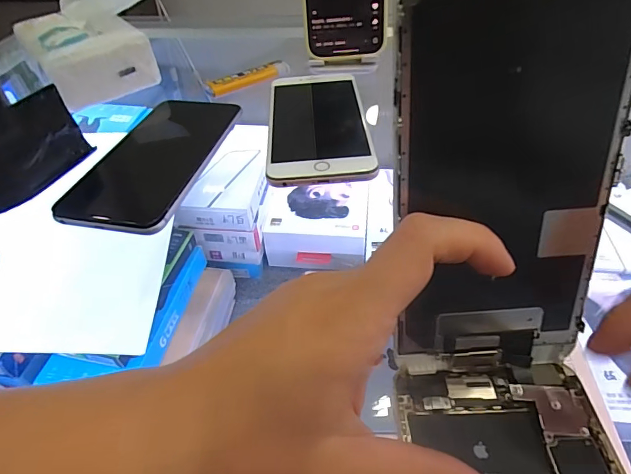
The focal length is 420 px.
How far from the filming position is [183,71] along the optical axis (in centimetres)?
69.8

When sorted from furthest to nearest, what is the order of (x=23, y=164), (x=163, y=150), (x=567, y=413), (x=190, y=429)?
(x=163, y=150) > (x=23, y=164) > (x=567, y=413) > (x=190, y=429)

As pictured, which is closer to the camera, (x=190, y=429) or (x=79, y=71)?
(x=190, y=429)

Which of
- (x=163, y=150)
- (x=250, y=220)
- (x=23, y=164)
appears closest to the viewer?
(x=23, y=164)

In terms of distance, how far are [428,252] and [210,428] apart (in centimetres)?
8.4

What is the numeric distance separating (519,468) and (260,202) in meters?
0.44

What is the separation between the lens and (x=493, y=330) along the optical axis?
16.8 centimetres

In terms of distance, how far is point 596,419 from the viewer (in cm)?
16.1

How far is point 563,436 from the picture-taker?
159mm

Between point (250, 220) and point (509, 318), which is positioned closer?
point (509, 318)

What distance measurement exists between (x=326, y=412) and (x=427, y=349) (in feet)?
0.21

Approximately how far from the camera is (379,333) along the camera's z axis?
129mm

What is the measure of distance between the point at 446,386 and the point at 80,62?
1.235ft

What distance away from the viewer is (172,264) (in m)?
0.47

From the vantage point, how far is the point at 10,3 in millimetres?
1683

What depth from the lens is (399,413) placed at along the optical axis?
168mm

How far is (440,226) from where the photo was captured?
132 millimetres

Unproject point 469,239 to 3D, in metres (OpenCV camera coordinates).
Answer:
(0.049, 0.001, 0.133)

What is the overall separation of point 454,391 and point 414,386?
17mm

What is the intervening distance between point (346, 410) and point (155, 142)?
1.264ft

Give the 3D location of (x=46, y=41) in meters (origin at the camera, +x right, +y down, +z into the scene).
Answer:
(-0.230, -0.167, 0.356)

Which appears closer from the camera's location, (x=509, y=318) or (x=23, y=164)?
(x=509, y=318)

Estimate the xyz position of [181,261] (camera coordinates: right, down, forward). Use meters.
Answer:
(-0.155, 0.028, 0.483)
